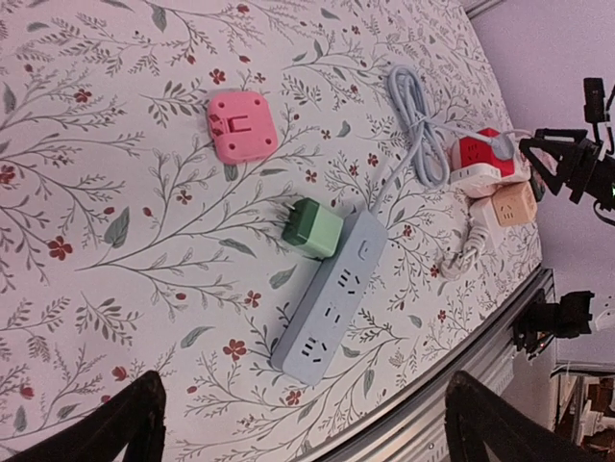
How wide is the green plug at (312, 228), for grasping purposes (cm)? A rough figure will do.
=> Approximately 5 cm.
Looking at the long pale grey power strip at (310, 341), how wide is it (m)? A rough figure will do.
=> Approximately 0.05 m.
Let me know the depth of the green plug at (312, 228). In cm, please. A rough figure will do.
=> Approximately 28 cm.
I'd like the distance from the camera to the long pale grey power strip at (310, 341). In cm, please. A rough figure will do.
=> Approximately 27 cm.
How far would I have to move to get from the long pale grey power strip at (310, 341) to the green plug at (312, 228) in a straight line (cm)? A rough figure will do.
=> Approximately 10 cm.
